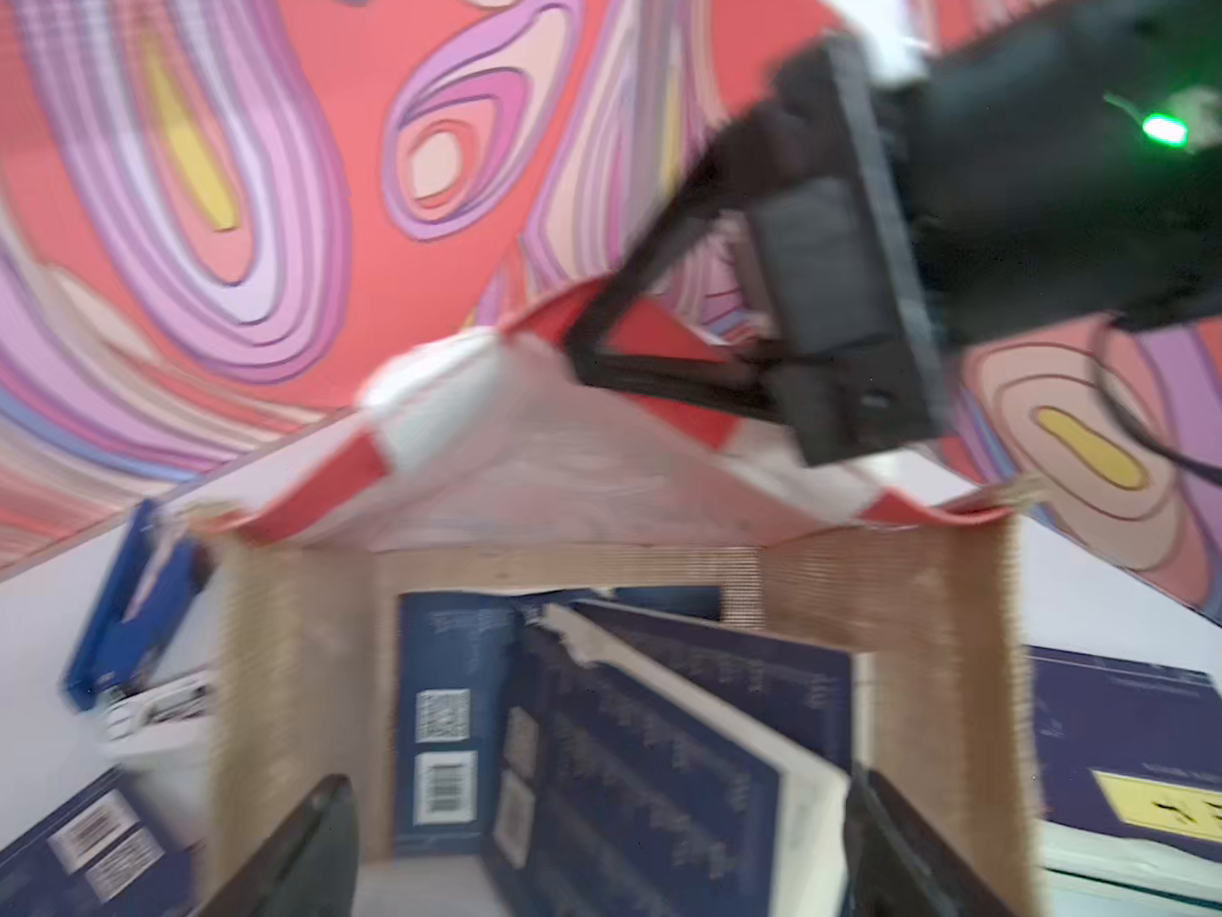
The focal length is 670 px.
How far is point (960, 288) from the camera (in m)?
0.138
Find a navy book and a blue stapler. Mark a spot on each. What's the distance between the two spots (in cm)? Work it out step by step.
Navy book: at (1173, 809), depth ≈ 35.1 cm
Blue stapler: at (126, 634), depth ≈ 44.3 cm
Gap in the image plane ≈ 61.6 cm
Depth gap = 44.3 − 35.1 = 9.2 cm
Distance = √(gap in the image plane² + depth gap²) = √(61.6² + 9.2²) = 62.3 cm
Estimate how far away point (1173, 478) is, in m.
0.528
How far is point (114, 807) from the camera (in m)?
0.372
